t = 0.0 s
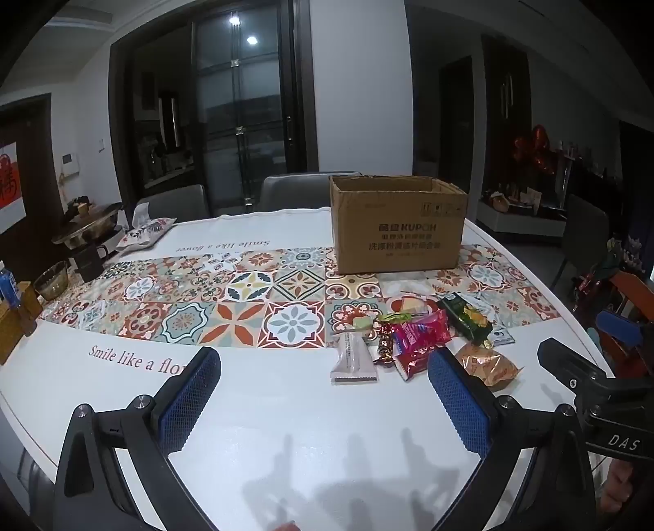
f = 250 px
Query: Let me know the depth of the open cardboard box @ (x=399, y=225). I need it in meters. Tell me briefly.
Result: Roughly 0.395 m from the viewpoint.
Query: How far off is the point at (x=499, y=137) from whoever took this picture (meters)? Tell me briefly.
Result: Maybe 1.806 m.
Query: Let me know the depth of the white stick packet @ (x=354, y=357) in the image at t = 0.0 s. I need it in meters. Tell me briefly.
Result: It's 0.270 m away.
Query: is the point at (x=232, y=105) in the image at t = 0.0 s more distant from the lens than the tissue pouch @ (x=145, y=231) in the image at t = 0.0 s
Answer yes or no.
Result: Yes
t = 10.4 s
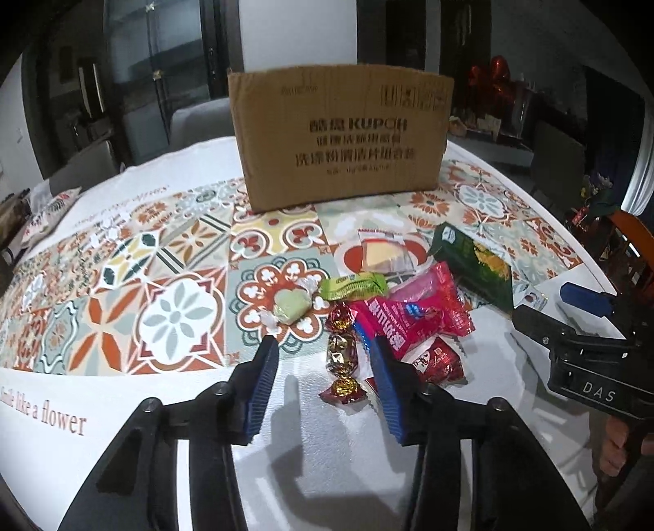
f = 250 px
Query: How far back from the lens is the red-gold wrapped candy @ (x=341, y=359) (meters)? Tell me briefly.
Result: The depth is 0.134 m.
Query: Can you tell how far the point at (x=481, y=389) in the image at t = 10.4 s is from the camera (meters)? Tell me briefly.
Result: Roughly 0.128 m from the viewpoint.
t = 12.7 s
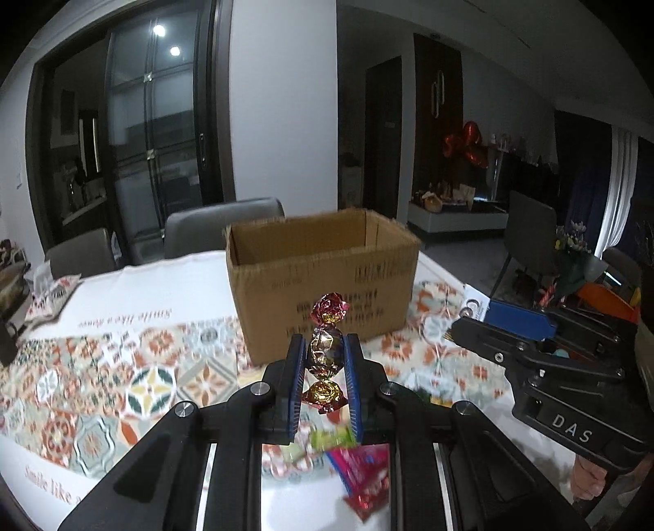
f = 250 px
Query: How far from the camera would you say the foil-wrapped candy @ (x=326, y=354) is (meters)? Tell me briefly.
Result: The foil-wrapped candy @ (x=326, y=354) sits about 0.119 m away.
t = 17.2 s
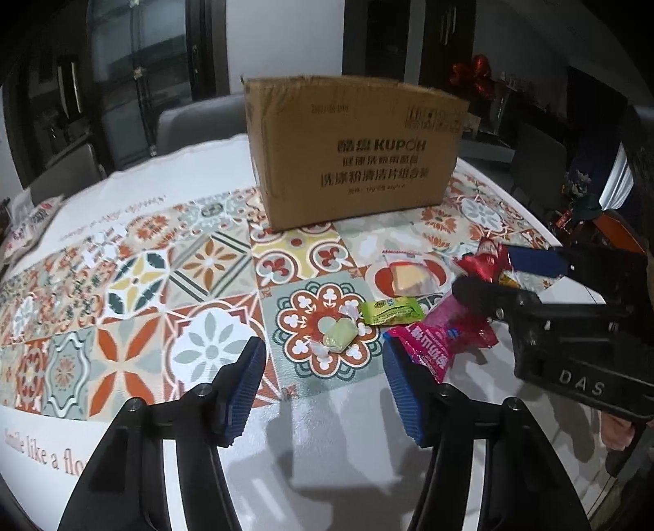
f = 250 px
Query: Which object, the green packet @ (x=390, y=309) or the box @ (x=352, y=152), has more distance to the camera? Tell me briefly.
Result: Looks like the box.
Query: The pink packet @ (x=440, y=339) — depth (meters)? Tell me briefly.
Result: It's 0.152 m away.
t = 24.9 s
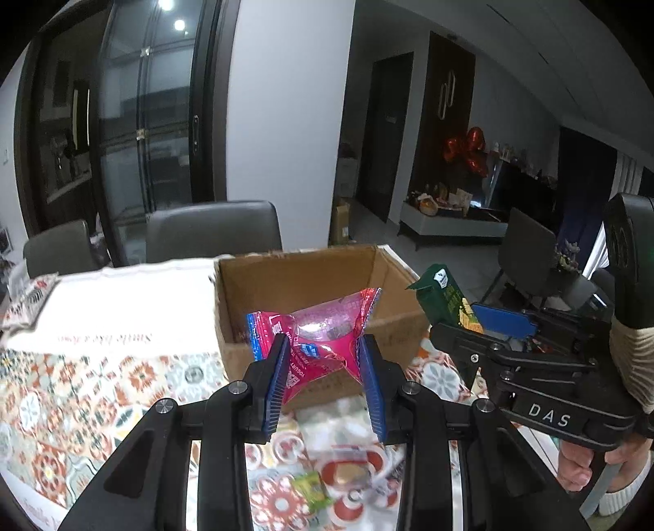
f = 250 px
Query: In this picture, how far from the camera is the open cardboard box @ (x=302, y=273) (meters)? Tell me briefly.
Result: Its depth is about 0.348 m.
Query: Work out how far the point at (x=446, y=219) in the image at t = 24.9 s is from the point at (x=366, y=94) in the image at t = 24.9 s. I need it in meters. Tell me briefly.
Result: approx 2.155 m
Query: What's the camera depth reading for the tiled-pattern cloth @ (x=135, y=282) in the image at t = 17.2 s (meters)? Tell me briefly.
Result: Estimated at 0.213 m.
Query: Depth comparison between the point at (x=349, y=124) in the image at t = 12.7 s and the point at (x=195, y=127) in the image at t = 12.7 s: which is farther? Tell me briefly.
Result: The point at (x=349, y=124) in the image at t = 12.7 s is further away.
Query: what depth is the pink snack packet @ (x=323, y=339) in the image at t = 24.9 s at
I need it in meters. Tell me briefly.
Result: The depth is 0.129 m.
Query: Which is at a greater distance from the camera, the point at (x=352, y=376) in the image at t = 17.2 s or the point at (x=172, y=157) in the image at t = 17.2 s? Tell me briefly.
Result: I think the point at (x=172, y=157) in the image at t = 17.2 s.
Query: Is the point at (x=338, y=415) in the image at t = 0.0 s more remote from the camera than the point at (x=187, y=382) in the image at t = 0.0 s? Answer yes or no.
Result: Yes
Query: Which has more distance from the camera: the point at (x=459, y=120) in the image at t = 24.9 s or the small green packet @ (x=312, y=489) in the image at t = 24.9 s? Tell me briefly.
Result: The point at (x=459, y=120) in the image at t = 24.9 s is the more distant one.
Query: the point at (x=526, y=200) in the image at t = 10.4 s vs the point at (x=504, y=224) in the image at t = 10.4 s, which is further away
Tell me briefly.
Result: The point at (x=526, y=200) in the image at t = 10.4 s is further away.
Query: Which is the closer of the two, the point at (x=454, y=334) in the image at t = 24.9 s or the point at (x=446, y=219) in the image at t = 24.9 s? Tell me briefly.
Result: The point at (x=454, y=334) in the image at t = 24.9 s is nearer.
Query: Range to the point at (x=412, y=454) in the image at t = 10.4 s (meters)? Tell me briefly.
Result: I'd say 0.108 m.
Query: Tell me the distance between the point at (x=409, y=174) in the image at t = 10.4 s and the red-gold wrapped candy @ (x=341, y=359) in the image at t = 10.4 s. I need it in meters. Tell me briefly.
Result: About 0.232 m apart.
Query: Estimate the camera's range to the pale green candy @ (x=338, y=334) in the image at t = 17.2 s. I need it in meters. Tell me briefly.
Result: Depth: 0.173 m.
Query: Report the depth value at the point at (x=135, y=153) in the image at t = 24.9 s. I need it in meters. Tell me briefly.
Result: Around 0.968 m.
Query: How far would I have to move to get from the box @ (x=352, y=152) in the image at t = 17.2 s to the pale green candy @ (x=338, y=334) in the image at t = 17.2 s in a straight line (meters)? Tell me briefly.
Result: Somewhere around 0.163 m.
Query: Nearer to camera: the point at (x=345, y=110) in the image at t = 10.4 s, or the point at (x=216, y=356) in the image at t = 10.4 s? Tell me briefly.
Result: The point at (x=216, y=356) in the image at t = 10.4 s is in front.
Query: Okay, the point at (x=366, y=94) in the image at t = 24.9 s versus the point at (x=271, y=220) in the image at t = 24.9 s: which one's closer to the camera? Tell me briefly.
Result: The point at (x=271, y=220) in the image at t = 24.9 s, I think.
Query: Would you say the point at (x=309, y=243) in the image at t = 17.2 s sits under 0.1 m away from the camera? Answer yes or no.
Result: No
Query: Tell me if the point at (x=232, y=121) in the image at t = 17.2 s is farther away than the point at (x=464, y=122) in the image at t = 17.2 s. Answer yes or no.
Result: Yes
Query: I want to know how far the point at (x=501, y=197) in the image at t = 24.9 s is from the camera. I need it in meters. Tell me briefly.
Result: Around 2.658 m.
